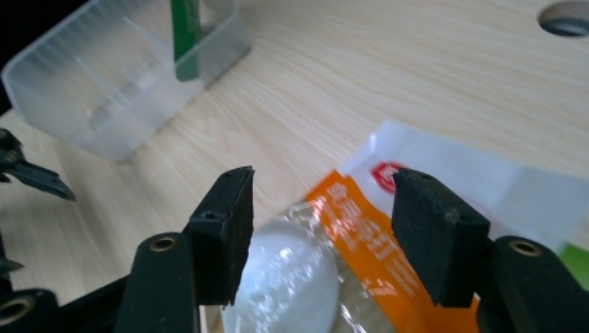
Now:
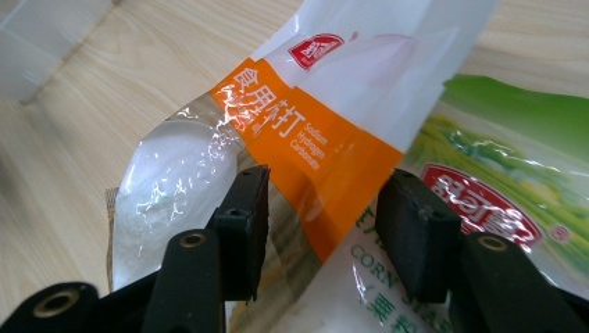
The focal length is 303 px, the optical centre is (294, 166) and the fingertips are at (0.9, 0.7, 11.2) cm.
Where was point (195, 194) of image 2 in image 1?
[296, 290]
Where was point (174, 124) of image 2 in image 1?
[277, 224]
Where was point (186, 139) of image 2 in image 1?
[287, 239]
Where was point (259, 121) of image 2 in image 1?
[350, 233]
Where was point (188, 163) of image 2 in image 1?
[288, 259]
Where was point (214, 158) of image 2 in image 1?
[310, 258]
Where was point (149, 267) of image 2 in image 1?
out of view
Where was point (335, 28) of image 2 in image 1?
[411, 162]
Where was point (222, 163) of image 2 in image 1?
[318, 264]
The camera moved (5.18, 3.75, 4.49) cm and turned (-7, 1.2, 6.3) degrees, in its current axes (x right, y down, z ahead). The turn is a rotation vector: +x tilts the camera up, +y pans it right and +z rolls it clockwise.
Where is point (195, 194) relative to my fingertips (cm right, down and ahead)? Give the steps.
Same point in image 1: (296, 290)
Lens distortion: small
With the camera's turn undone = (296, 290) rotated by (7, -1.2, -6.3) degrees = (301, 248)
Disparity in x = 301 − 195 = 106 px
Pixels from centre = 301 − 294 = 7 px
Depth = (focal length × move right − pixels from centre × move ahead) ÷ disparity = (303 × 5.18 − 7 × 4.49) ÷ 106 = (1569.54 − 31.43) ÷ 106 = 1538.11 ÷ 106 = 14.5 cm
Right of the camera = (x − centre x) × depth ÷ focal length = (195 − 294) × 14.5 ÷ 303 = -4.7 cm
Down from the camera = (y − centre y) × depth ÷ focal length = (194 − 166) × 14.5 ÷ 303 = 1.3 cm
From the fingertips = (right, down, depth) − fingertips = (-4.7, 1.3, 14.5) − (0.9, 0.7, 11.2) = (-5.6, 0.6, 3.3) cm
Between the fingers? no
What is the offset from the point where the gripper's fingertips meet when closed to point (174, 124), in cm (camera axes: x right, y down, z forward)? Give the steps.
Same point in image 1: (277, 224)
Lens distortion: small
With the camera's turn undone = (277, 224) rotated by (7, -1.2, -6.3) degrees = (275, 188)
Disparity in x = 275 − 174 = 101 px
Pixels from centre = 275 − 294 = -19 px
Depth = (focal length × move right − pixels from centre × move ahead) ÷ disparity = (303 × 5.18 − (-19) × 4.49) ÷ 101 = (1569.54 − (-85.31)) ÷ 101 = 1654.85 ÷ 101 = 16.4 cm
Right of the camera = (x − centre x) × depth ÷ focal length = (174 − 294) × 16.4 ÷ 303 = -6.5 cm
Down from the camera = (y − centre y) × depth ÷ focal length = (124 − 166) × 16.4 ÷ 303 = -2.3 cm
From the fingertips = (right, down, depth) − fingertips = (-6.5, -2.3, 16.4) − (0.9, 0.7, 11.2) = (-7.4, -3.0, 5.2) cm
Between the fingers? no
